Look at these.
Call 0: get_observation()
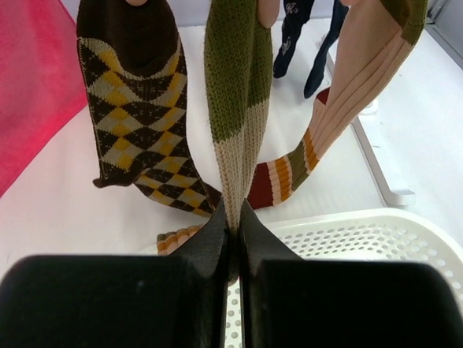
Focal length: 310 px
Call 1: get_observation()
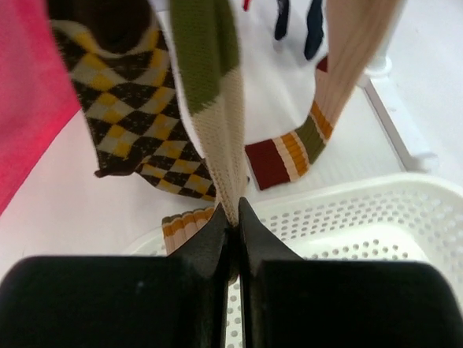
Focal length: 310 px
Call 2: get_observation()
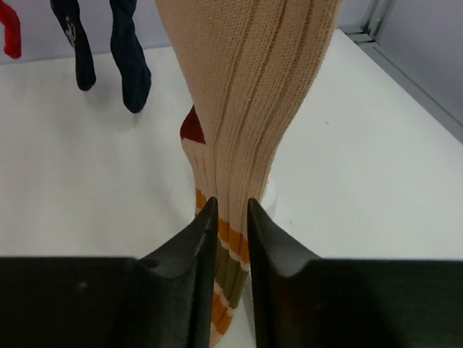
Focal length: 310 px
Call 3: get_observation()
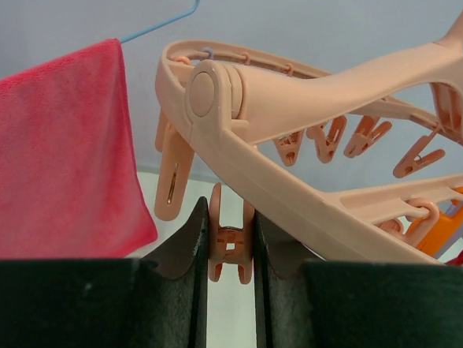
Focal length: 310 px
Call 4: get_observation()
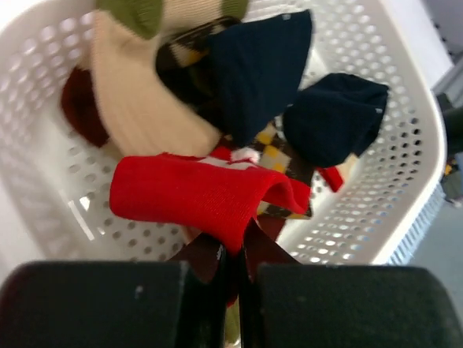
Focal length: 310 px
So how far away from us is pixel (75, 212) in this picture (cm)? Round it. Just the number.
20
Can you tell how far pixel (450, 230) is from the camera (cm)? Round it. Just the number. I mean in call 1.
29
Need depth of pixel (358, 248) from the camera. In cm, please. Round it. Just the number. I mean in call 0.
36
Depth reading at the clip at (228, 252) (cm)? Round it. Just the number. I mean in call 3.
12
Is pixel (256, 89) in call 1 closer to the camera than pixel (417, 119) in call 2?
no
